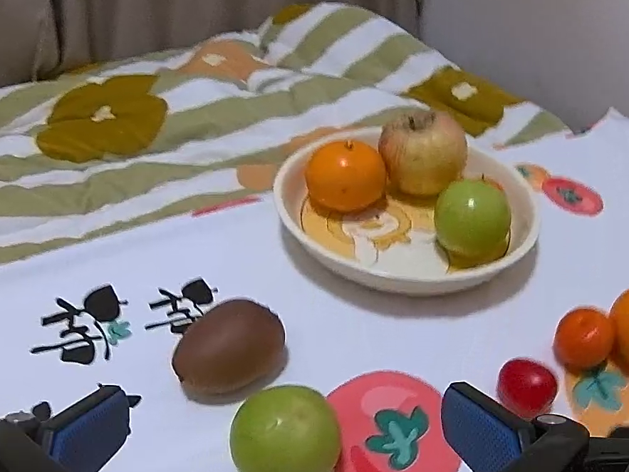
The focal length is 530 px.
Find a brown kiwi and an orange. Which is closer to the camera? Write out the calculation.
Brown kiwi: at (235, 343), depth ≈ 28.0 cm
Orange: at (346, 175), depth ≈ 37.8 cm
Comparison: 28.0 < 37.8
Closer: brown kiwi
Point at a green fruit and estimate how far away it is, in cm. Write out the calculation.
Location: (286, 430)
Endpoints: (230, 445), (340, 433)
Apparent size = sqrt((340 - 230)^2 + (445 - 433)^2) = 111 px
Physical size ≈ 5.0 cm
Distance = focal length * physical size / apparent size = 530 * 5.0 / 111 = 23.9 cm
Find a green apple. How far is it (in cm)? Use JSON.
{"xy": [472, 211], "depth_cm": 33.5}
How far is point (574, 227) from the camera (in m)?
0.396
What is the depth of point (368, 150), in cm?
39.0
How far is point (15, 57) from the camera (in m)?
1.047
